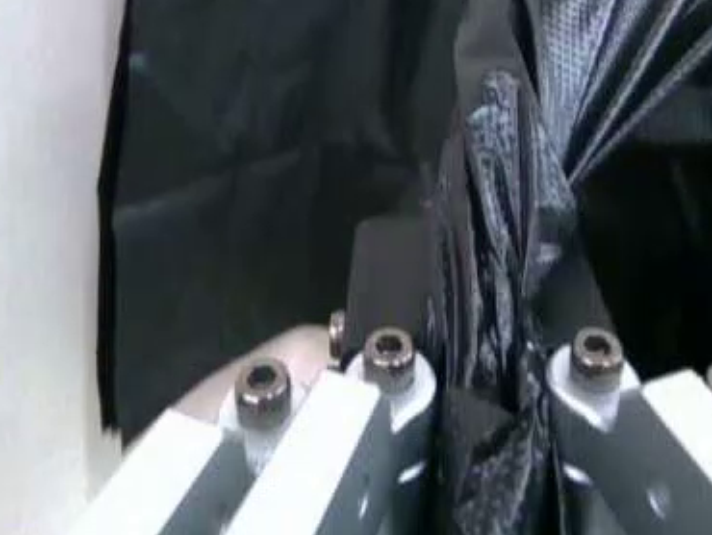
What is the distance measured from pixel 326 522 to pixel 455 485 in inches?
1.18

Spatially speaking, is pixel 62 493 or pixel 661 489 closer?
pixel 661 489

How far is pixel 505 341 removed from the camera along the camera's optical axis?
0.098m

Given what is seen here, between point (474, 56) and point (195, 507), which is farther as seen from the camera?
point (474, 56)

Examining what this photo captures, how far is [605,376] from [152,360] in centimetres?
33.2

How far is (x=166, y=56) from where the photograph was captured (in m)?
0.314

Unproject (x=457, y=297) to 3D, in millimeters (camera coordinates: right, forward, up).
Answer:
(17, 103, -4)

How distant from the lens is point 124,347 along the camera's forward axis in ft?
1.171

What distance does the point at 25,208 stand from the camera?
358 mm

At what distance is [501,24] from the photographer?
0.393 feet

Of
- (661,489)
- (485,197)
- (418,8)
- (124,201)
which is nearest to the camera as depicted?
(661,489)

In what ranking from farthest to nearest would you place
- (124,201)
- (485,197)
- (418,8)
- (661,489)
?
(418,8), (124,201), (485,197), (661,489)

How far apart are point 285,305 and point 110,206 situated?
16.5 centimetres

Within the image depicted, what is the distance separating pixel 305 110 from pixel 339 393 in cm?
34.7

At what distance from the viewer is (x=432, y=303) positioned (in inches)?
4.10

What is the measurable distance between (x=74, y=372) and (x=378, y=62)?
0.815ft

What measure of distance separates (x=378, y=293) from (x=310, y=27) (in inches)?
12.08

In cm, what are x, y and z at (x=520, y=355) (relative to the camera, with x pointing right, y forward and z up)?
(2.6, 9.6, -1.0)

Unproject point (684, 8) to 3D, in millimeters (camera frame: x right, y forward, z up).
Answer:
(65, 116, 38)

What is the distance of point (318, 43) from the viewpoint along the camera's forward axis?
399 millimetres

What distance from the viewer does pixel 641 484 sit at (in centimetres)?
7.7

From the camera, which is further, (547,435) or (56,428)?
(56,428)

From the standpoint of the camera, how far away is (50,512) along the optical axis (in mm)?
440
